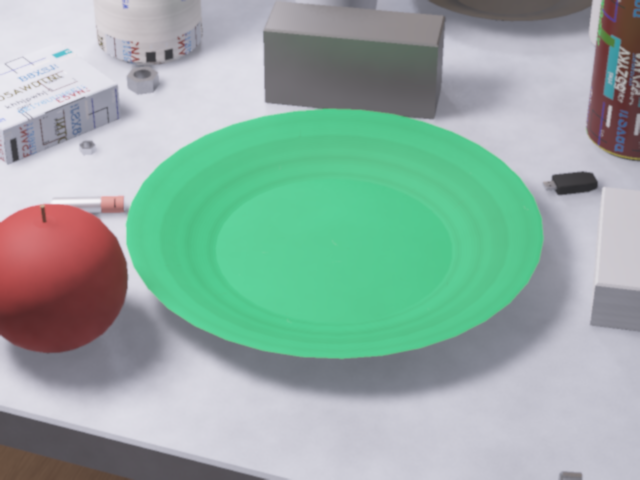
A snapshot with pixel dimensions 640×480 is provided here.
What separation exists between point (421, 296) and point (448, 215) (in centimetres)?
7.9

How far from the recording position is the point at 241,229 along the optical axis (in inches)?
37.45

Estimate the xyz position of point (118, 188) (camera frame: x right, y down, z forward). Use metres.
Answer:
(-0.127, -0.032, 0.992)

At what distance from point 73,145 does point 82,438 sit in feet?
0.878

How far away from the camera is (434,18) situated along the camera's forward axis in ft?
3.442

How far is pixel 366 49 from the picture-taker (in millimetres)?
1032

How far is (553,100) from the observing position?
1077 mm

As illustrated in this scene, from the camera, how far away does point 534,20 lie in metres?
1.129

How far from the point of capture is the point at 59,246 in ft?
2.703

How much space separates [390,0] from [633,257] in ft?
1.242

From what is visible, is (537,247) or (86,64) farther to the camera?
(86,64)

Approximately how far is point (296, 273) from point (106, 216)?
0.132 metres

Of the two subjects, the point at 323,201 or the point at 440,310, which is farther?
the point at 323,201

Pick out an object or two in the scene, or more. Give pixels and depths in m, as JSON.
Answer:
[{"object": "plate", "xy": [334, 233], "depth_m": 0.948}, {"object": "plug", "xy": [571, 183], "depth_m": 0.985}]

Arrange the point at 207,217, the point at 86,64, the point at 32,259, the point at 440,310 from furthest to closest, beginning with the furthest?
the point at 86,64 → the point at 207,217 → the point at 440,310 → the point at 32,259

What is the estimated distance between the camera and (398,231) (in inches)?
37.41

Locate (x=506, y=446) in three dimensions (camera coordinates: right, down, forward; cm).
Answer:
(9.6, 10.6, 81.0)

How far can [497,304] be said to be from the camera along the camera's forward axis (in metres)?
0.866
